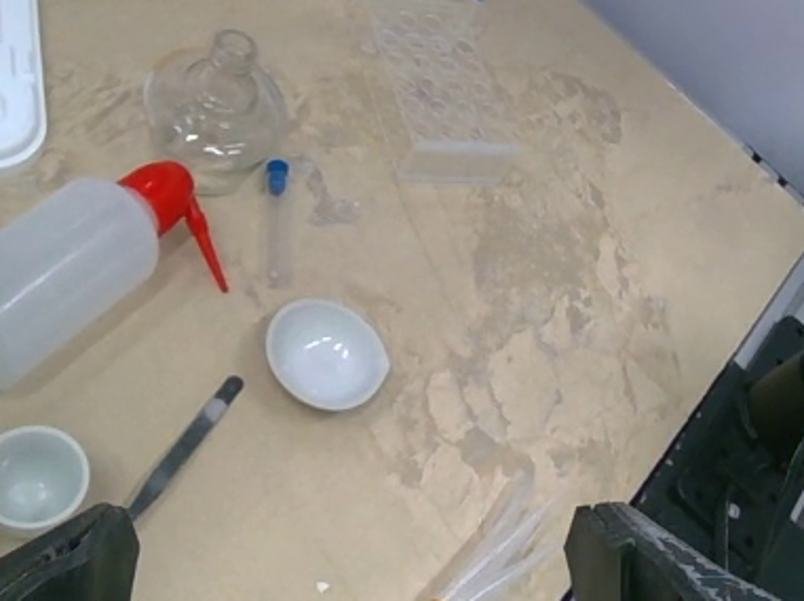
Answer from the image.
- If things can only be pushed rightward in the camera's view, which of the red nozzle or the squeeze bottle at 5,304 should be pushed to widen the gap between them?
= the red nozzle
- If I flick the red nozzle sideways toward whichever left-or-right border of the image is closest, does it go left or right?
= left
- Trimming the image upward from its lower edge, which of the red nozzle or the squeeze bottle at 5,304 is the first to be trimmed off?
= the squeeze bottle
